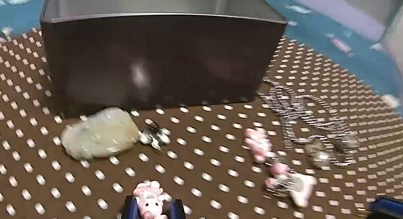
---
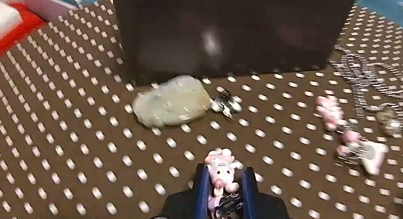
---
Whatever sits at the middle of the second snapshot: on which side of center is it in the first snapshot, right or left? Left
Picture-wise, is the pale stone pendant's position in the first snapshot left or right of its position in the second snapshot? Left
